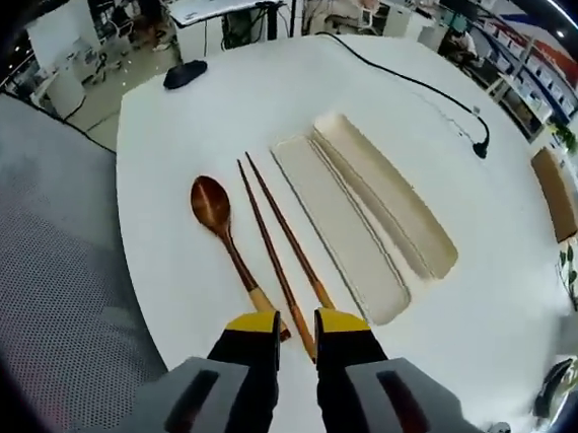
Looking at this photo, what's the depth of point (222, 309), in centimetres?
approximately 17.9 cm

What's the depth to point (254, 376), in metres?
approximately 0.057 m

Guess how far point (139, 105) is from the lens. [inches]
approximately 12.0 in

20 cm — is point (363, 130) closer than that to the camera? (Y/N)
N

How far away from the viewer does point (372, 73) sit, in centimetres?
approximately 37.3 cm

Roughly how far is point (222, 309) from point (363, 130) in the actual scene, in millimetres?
approximately 292 mm

